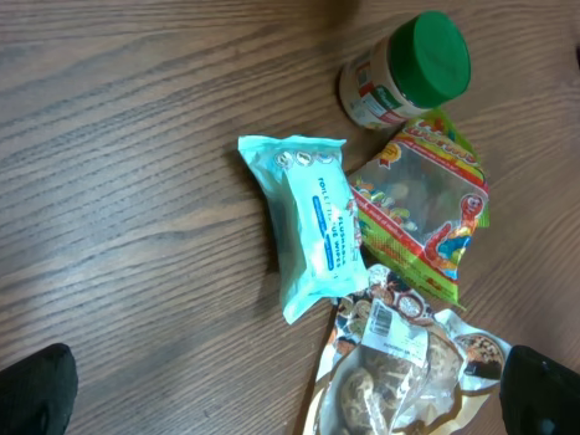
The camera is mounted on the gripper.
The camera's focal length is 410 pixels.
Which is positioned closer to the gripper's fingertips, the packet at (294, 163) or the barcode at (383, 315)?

packet

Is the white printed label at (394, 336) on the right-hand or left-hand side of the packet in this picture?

right

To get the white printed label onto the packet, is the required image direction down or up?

up

